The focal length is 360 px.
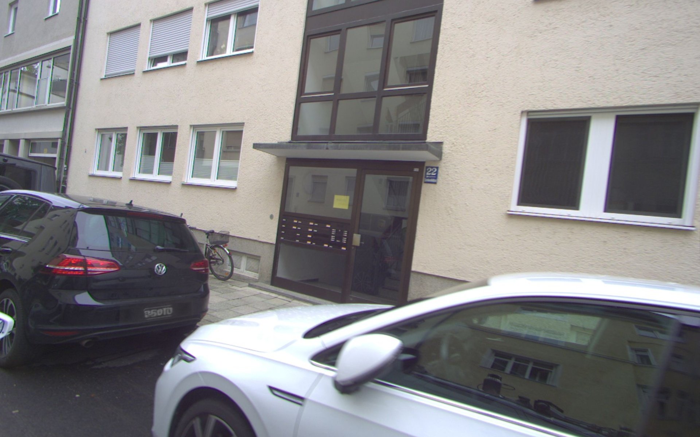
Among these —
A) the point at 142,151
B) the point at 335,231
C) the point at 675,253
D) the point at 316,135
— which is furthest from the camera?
the point at 142,151

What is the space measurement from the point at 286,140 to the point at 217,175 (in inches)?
85.4

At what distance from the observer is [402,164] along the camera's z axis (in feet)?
18.3

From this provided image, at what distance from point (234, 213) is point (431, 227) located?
4228 mm

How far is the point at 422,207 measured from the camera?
5412 mm

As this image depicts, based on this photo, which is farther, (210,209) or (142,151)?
(142,151)

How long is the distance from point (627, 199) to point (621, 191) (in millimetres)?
111

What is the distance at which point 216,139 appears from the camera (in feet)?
26.3

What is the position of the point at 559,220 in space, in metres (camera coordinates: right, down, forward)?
(2.61, -0.09, 4.52)

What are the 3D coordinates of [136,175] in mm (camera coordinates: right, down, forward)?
(-5753, -1356, 9614)

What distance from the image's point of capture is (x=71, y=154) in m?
11.3

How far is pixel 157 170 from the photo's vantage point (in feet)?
30.0

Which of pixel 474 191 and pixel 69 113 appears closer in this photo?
pixel 474 191

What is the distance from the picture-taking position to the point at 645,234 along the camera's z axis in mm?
4087

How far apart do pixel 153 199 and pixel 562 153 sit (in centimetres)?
878

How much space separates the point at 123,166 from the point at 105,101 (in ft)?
6.02

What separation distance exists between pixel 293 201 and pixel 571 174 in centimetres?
463

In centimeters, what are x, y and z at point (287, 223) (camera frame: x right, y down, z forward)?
(-118, -10, 669)

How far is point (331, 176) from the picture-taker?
775 centimetres

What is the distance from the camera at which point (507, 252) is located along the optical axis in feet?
15.7

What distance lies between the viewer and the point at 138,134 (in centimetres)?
955

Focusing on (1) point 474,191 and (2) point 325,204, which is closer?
(1) point 474,191

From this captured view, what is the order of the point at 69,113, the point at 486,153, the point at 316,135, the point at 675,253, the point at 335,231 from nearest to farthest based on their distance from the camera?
the point at 675,253, the point at 486,153, the point at 335,231, the point at 316,135, the point at 69,113
